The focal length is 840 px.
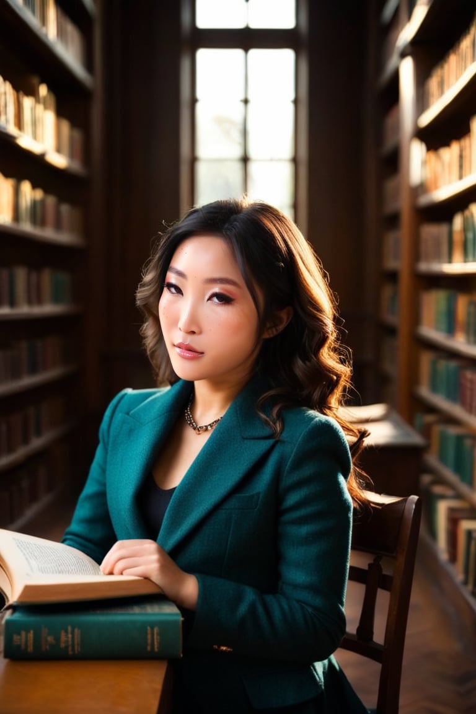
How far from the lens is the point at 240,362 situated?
4.60 feet

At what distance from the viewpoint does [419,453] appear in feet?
13.1

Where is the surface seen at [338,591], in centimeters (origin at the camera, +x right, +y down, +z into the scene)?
(15, 36, 128)

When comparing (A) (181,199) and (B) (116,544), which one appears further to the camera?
(A) (181,199)

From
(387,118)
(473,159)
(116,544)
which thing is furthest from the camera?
(387,118)

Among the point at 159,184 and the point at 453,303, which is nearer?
the point at 453,303

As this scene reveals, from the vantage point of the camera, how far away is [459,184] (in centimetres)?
422

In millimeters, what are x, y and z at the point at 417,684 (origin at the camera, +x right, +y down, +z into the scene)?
(635, 1160, 2988)

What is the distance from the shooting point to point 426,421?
5.32 meters

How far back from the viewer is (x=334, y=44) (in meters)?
7.08

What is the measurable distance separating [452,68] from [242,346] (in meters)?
3.76

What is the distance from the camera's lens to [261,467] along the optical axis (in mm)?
1363

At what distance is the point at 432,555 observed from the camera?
4.51 meters

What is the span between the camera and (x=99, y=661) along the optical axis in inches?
42.4

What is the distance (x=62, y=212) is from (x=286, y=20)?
3.03 meters

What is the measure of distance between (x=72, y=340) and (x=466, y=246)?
317cm

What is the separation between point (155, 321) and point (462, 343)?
296 cm

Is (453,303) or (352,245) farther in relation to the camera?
(352,245)

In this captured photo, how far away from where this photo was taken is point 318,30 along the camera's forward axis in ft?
23.2

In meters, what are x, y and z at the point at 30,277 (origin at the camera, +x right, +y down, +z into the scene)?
(-1.21, -0.46, 4.91)

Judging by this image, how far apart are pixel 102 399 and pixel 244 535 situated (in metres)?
5.50

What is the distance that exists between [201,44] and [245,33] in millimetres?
397

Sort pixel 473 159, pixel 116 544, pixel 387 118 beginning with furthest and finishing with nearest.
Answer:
pixel 387 118 → pixel 473 159 → pixel 116 544
